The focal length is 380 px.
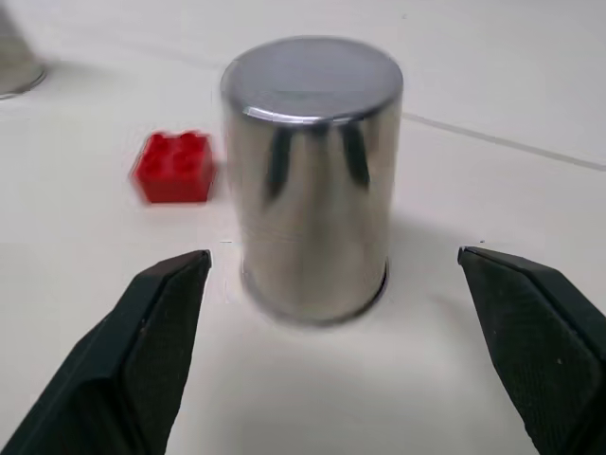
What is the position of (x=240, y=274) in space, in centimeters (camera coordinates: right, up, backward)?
(-2.6, -2.1, -16.6)

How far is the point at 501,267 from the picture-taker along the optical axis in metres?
0.08

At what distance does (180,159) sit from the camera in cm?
18.4

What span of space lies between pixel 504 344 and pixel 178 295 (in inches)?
2.81

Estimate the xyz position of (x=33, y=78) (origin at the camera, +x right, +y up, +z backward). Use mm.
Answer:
(-196, 110, -273)

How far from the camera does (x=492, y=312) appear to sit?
87mm

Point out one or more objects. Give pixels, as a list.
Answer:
- cup (311, 175)

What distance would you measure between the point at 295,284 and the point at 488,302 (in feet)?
0.20

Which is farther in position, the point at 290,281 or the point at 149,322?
the point at 290,281

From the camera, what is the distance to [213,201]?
20.0cm

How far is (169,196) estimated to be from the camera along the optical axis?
0.622 ft

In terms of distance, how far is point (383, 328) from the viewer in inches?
5.60

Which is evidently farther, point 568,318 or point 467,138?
point 467,138

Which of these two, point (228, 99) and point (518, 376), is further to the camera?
point (228, 99)

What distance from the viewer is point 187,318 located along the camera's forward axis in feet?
0.27

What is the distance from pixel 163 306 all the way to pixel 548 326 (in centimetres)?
7.1

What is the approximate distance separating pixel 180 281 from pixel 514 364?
2.86 inches

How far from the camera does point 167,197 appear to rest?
190 millimetres
